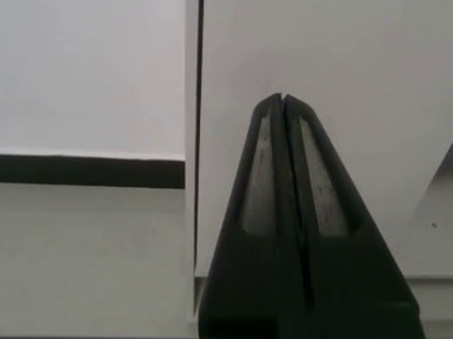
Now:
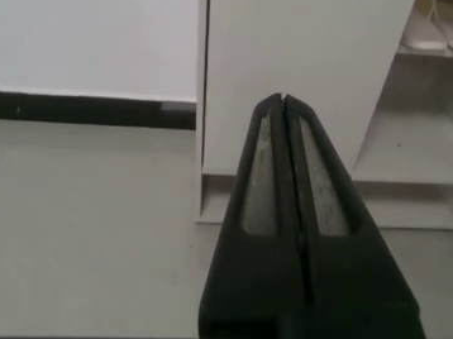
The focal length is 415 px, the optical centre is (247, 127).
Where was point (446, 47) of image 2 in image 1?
out of view
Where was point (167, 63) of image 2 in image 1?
[153, 119]
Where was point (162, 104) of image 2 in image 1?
[148, 163]
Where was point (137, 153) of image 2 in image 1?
[117, 225]
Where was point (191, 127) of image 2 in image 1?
[182, 185]
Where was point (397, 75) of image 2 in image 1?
hidden
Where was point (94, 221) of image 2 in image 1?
[60, 323]
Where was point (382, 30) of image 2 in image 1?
[437, 122]
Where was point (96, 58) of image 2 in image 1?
[67, 113]
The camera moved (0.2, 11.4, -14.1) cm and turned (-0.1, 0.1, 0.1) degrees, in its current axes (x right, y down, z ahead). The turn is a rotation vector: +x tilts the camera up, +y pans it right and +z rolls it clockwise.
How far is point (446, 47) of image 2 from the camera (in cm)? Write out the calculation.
Match in image 1: out of view, so can't triangulate
Estimated depth ≈ 60.8 cm
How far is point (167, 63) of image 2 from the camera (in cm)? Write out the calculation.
Match in image 1: (153, 119)
Lens distortion: small
With the camera's turn undone = (153, 119) rotated by (0.1, -0.1, -0.1) degrees = (152, 118)
Disparity in y = 118 − 63 = 55 px
Pixels from centre = 118 − 127 = -9 px
Depth = (focal length × move down − pixels from centre × move ahead) / disparity = (415 × 11.4 − (-9) × (-14.1)) / 55 = (4731 − 126.9) / 55 = 4604.1 / 55 = 83.7 cm
